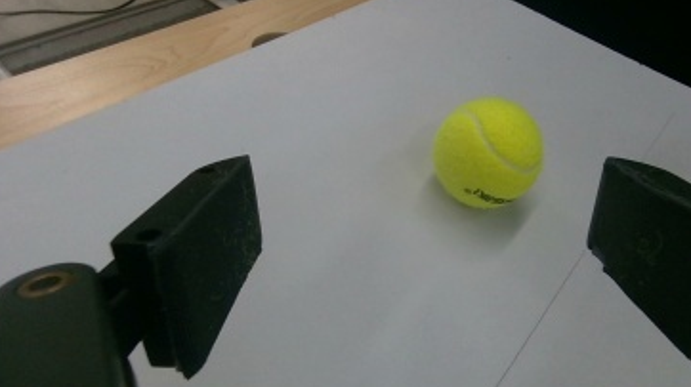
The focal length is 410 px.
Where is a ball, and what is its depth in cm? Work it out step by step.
Position in the image: (487, 151)
Edges: (449, 193), (528, 113)
Apparent span = √((528 - 449)² + (193 - 113)²) = 112 px
Real span ≈ 6.4 cm
Depth = focal length · real span / apparent span = 410 · 6.4 / 112 = 23.4 cm
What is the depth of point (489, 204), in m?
0.245
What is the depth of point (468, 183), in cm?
23.4
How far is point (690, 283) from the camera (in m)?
0.073
